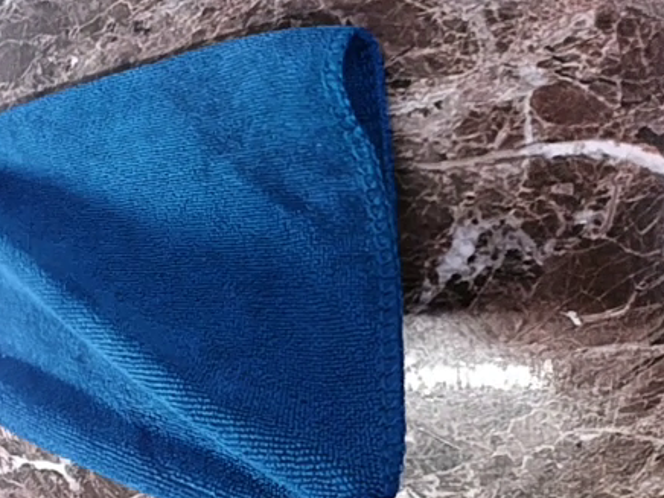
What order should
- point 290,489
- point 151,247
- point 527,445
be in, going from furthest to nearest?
point 151,247 → point 527,445 → point 290,489

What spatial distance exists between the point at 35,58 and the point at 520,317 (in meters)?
0.21

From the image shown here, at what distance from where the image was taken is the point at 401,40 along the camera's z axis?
0.13 metres

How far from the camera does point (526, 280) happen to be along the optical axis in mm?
135

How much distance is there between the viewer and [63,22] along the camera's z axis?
0.573 feet

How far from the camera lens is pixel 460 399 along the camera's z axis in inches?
5.86

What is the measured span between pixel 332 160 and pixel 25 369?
0.563 feet

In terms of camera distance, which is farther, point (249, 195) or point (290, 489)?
point (249, 195)

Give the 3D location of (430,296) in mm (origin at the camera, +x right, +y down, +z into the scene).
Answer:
(28, 13, 146)

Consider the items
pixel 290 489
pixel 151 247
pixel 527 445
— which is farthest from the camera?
pixel 151 247

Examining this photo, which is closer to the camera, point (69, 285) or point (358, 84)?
point (358, 84)

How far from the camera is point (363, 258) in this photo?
140mm

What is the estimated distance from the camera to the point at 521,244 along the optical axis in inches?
5.27

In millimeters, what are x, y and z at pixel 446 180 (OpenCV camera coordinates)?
(31, -19, 138)

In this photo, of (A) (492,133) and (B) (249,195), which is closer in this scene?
(A) (492,133)

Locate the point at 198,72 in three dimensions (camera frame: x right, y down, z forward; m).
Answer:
(-0.041, -0.054, 0.151)

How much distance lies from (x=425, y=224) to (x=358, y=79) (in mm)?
44

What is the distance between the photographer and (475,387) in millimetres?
147

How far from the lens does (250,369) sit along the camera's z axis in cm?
13.9

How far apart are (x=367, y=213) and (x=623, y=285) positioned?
73 mm

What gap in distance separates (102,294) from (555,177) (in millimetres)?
146

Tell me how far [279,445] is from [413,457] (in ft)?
0.19

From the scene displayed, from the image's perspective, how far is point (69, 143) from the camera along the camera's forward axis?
178 millimetres
